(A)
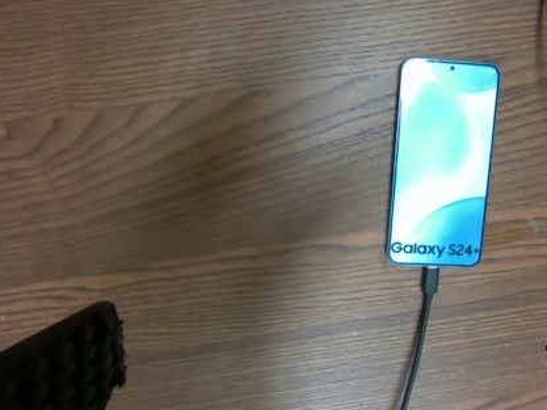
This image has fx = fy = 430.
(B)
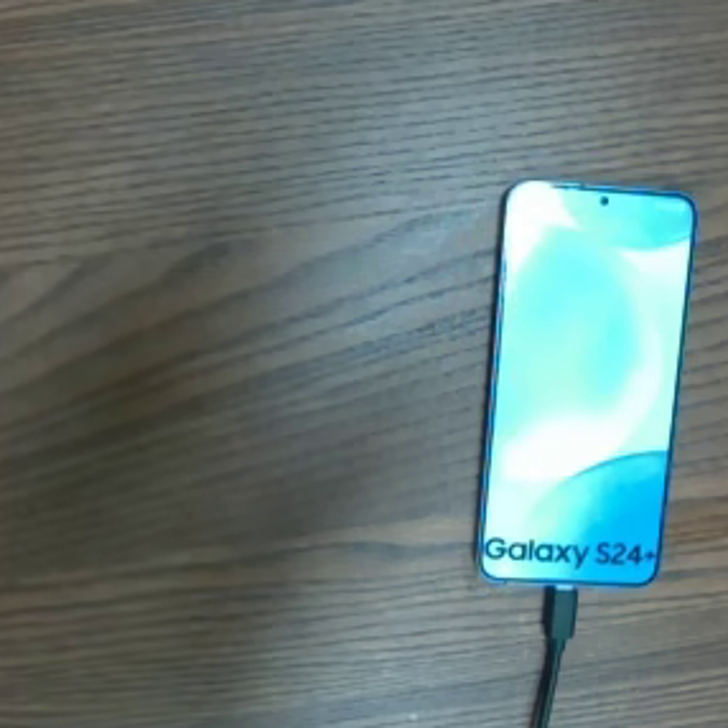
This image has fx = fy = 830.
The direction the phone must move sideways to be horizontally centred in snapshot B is left.
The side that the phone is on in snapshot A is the right.
